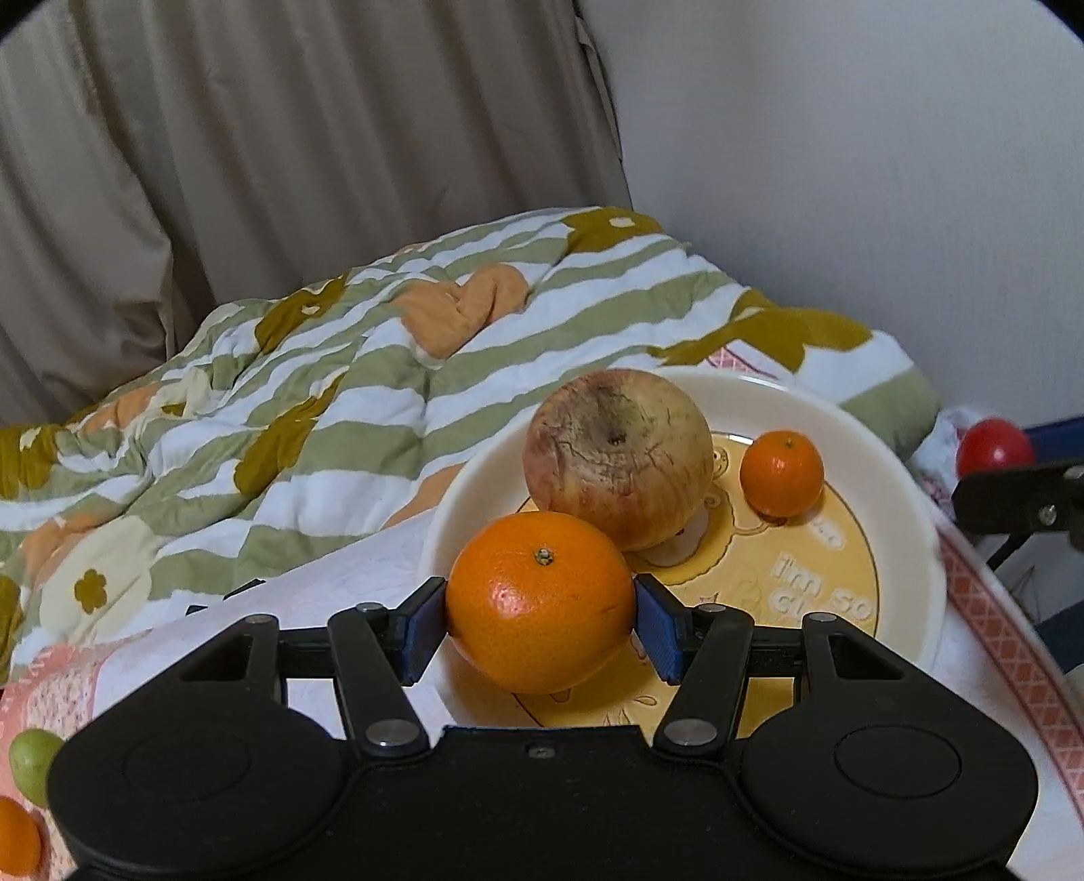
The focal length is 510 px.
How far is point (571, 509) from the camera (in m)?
0.177
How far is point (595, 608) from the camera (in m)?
0.129
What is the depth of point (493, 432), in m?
0.569
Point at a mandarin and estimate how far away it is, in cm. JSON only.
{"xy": [540, 598], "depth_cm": 12.7}
